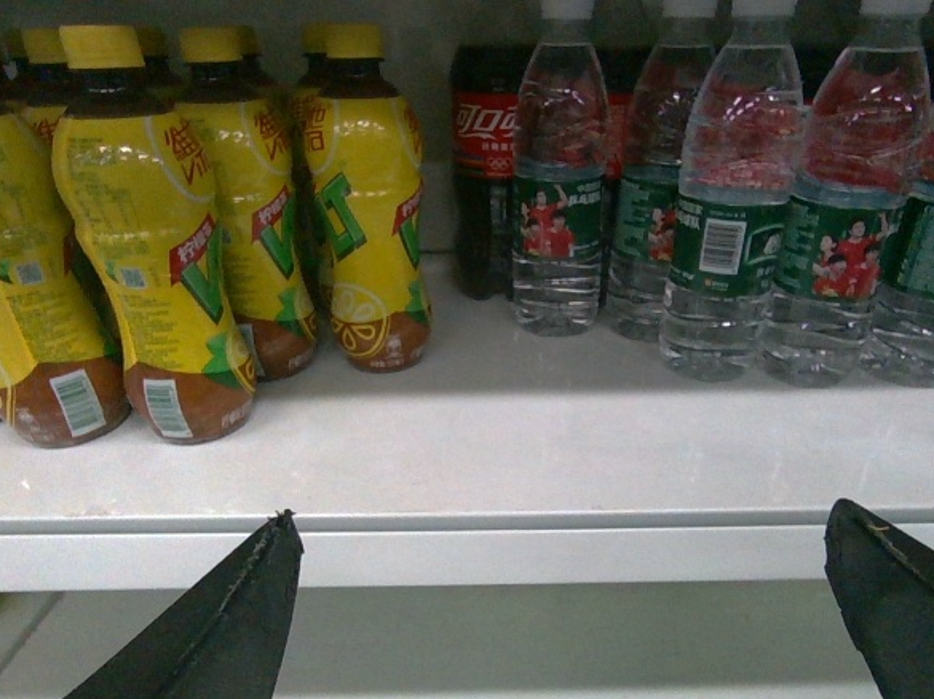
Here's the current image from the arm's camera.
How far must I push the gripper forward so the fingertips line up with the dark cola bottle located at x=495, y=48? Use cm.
Looks like 43.4 centimetres.
